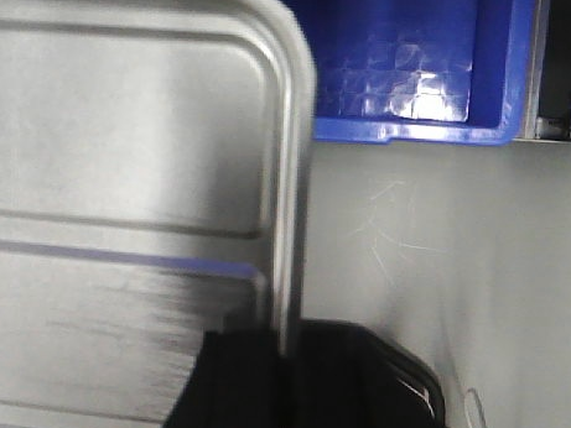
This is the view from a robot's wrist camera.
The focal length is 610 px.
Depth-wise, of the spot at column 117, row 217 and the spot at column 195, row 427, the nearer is the spot at column 195, row 427.
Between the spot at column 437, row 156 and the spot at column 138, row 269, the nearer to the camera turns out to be the spot at column 138, row 269.
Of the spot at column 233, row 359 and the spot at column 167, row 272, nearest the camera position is the spot at column 233, row 359.
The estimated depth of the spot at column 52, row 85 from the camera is 5.0 inches.
